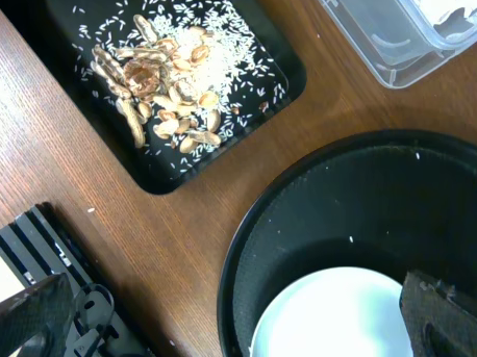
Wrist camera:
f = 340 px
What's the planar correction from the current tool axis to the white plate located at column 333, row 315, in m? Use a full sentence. The alignment correction needed for the white plate located at column 333, row 315 in the gripper's own frame is 0.10 metres to the right and 0.22 metres down.
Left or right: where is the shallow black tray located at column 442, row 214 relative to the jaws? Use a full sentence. Relative to the gripper, the shallow black tray located at column 442, row 214 is on the right.
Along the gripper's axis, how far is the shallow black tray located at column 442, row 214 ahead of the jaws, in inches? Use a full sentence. For the fingertips to be even with the shallow black tray located at column 442, row 214, the arm must advance 9 inches.
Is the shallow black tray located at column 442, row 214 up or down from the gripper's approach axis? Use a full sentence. For pointing at the shallow black tray located at column 442, row 214, the required vertical shift in the tool frame is down.
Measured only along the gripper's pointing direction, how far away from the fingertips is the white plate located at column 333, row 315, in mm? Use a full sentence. Only counting the approach direction, the white plate located at column 333, row 315 is forward of the fingertip plane by 183 millimetres.
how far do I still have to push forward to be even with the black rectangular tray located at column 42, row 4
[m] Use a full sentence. Only counting the approach direction, the black rectangular tray located at column 42, row 4 is forward of the fingertip plane by 0.31 metres.
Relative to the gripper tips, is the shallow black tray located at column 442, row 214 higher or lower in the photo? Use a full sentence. In the photo, the shallow black tray located at column 442, row 214 appears higher than the gripper tips.
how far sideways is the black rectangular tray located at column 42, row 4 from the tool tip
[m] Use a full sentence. The left/right gap between the gripper fingers and the black rectangular tray located at column 42, row 4 measures 0.20 metres to the left.
